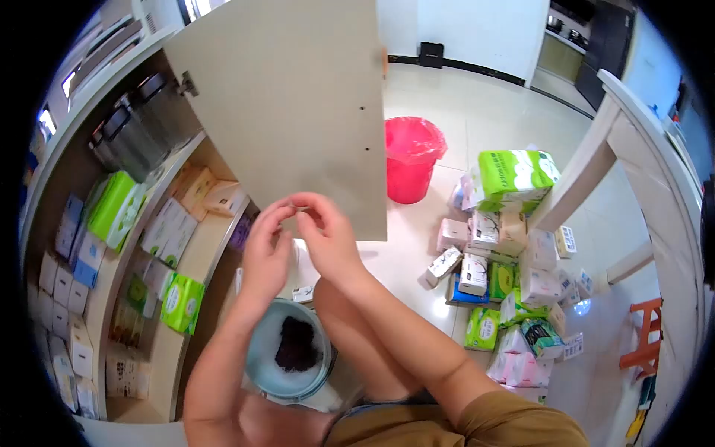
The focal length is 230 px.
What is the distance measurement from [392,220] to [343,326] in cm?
66.2

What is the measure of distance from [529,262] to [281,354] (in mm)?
762

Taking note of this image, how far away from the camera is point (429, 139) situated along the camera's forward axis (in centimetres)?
75.3

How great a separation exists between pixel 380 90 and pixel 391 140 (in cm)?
53.7

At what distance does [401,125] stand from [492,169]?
1.350 ft

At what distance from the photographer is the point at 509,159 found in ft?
1.73

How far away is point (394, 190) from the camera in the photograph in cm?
88.1

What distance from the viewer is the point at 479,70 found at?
1.59 meters

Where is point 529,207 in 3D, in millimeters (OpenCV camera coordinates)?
(501, -77, 590)

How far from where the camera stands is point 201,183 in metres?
0.51

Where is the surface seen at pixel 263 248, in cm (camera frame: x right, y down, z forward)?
(-12.7, 1.9, 25.2)

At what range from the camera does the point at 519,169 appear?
516 mm

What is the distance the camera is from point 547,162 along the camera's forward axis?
1.657 feet

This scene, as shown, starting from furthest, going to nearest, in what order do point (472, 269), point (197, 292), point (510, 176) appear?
point (472, 269) → point (510, 176) → point (197, 292)

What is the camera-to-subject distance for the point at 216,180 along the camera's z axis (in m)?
0.55

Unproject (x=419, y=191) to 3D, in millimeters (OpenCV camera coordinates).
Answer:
(191, -155, 859)

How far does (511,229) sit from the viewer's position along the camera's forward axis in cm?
61.9

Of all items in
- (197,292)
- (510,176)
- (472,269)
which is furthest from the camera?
(472,269)

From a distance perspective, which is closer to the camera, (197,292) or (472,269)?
(197,292)

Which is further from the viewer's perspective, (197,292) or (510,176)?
(510,176)

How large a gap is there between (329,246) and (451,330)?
616 mm

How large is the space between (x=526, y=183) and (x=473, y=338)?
0.48 metres
